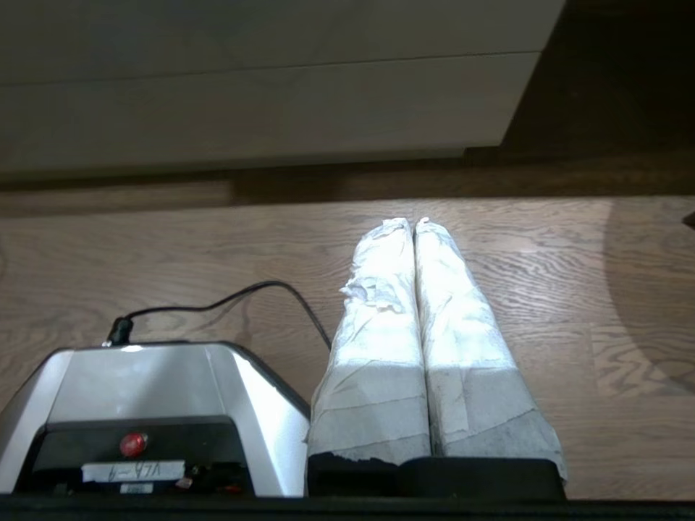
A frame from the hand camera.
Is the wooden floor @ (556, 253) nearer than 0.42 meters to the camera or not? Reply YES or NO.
NO

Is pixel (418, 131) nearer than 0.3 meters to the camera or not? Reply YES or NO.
NO

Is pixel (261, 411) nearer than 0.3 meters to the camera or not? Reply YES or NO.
NO

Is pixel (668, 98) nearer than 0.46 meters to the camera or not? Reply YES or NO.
NO

